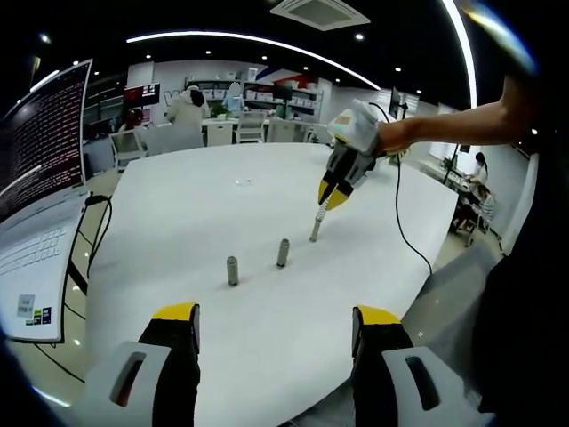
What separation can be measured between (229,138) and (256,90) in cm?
329.7

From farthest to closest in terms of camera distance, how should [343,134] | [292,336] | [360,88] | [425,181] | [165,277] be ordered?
[360,88] > [425,181] > [165,277] > [343,134] > [292,336]

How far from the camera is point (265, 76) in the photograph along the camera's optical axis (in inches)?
187.69

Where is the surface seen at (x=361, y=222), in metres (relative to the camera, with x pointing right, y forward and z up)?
(0.227, 0.491, -0.003)

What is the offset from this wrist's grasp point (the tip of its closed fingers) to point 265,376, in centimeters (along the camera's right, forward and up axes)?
(-2.1, 5.6, -13.0)

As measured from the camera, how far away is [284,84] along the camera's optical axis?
3.57 metres

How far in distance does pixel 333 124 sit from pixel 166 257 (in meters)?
0.37

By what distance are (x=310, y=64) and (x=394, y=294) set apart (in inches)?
278.20

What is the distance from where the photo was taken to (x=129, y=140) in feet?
5.04

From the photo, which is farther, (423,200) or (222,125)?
(222,125)

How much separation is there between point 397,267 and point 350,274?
133 millimetres

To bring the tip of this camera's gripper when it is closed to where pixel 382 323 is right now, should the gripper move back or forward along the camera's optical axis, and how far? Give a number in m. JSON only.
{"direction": "back", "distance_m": 0.037}

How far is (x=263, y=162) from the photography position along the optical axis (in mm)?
843

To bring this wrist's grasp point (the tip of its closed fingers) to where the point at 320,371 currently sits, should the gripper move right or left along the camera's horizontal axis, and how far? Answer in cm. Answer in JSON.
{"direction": "right", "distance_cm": 4.8}

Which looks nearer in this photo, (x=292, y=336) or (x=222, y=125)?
(x=292, y=336)

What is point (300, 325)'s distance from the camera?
23.9 cm

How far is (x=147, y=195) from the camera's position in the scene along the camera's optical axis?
0.49 metres

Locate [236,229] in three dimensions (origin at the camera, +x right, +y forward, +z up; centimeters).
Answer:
(-9.7, 40.6, -1.6)

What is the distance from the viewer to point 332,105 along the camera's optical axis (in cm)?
624.5

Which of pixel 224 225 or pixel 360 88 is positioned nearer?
pixel 224 225

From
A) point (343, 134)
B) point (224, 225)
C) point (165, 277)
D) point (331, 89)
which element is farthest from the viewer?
point (331, 89)

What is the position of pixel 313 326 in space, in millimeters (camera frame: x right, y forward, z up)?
(48, 238, -152)

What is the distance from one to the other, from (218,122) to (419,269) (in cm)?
323.8

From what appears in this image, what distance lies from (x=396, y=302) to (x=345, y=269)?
12.4 cm

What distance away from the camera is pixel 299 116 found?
5846 mm

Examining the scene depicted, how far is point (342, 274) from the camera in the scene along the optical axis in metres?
0.33

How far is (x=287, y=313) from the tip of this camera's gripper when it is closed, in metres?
0.16
